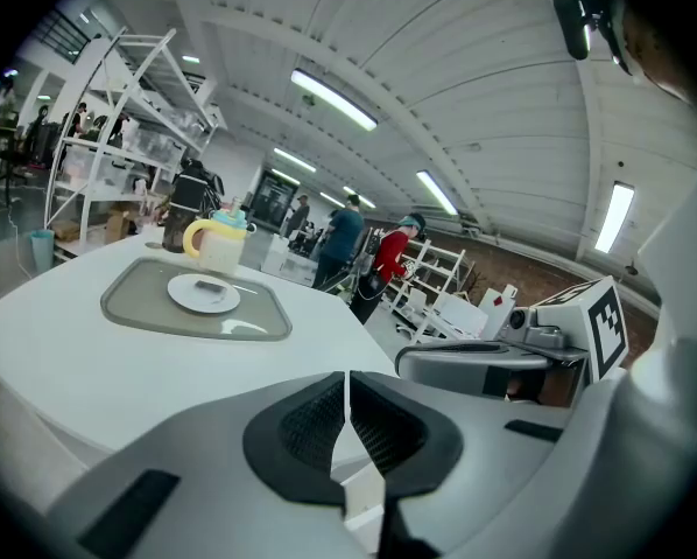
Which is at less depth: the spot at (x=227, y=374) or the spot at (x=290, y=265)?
The spot at (x=227, y=374) is nearer the lens.
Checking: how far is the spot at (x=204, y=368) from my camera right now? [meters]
Looks like 0.19 meters.
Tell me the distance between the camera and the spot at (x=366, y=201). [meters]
It's about 5.13 meters away.
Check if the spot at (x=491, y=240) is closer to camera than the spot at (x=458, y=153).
no
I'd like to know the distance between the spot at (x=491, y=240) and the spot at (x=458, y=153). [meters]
Looks like 2.00 meters.
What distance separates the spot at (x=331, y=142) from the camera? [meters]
The camera is 3.21 meters from the spot at (x=331, y=142).
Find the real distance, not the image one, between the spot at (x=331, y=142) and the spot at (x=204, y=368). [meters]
About 4.28 meters.
